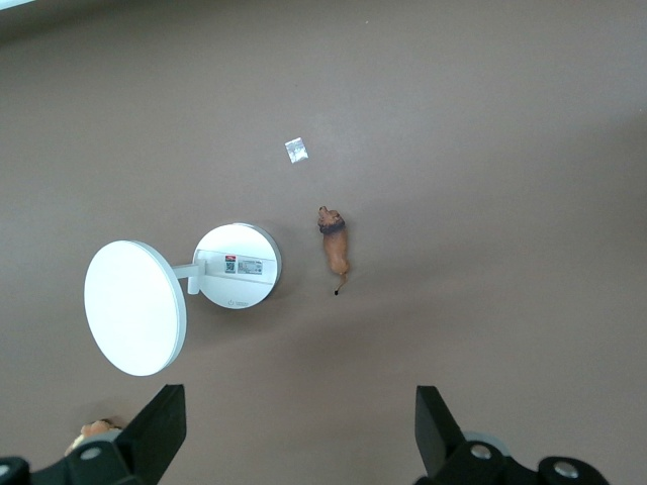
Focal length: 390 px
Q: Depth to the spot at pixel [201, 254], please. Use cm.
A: Around 53.8 centimetres.
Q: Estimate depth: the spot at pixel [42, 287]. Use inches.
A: Around 22.9 inches.
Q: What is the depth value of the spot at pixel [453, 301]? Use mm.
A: Around 560 millimetres.
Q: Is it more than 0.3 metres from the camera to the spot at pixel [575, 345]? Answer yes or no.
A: Yes.
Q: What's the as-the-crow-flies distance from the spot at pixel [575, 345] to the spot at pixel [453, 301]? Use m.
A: Around 0.188 metres.
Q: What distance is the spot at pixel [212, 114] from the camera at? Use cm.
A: Around 54.3 centimetres.
